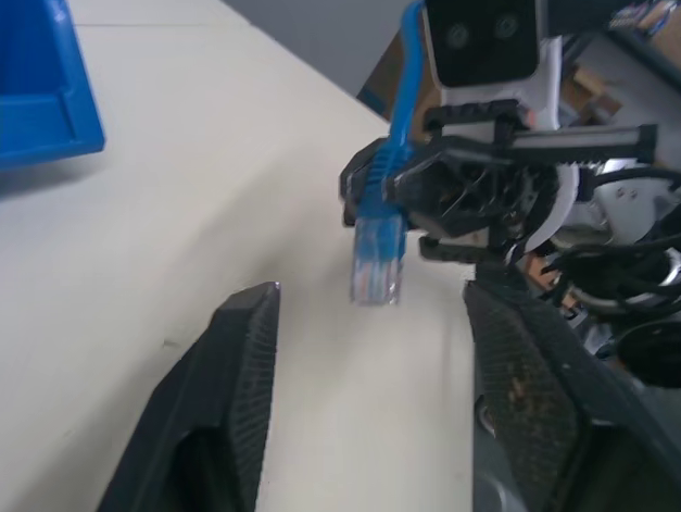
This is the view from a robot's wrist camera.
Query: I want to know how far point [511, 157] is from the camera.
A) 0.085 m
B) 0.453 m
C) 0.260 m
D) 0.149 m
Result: D)
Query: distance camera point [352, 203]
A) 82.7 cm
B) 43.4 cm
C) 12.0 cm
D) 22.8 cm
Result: C)
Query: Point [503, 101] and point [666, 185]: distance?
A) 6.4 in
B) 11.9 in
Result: A)
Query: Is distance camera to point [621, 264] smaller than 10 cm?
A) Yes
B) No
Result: B)
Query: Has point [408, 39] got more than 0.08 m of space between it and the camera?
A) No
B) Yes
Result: B)
